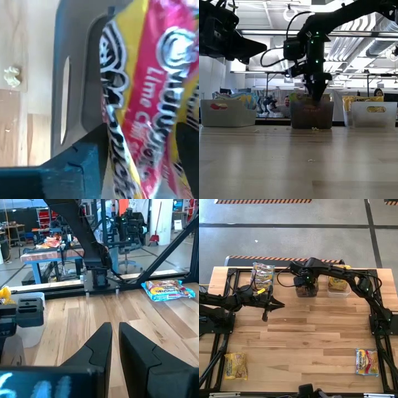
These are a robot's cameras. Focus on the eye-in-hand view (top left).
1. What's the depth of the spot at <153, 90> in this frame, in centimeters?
It's about 7.2 cm away.
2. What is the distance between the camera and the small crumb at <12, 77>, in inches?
Its depth is about 6.6 in.
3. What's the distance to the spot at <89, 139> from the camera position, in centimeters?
8.3 cm, roughly.
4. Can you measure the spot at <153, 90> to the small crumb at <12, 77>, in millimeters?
Just about 137 mm.
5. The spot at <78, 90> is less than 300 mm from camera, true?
yes
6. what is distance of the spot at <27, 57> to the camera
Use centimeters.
Its depth is about 16.2 cm.
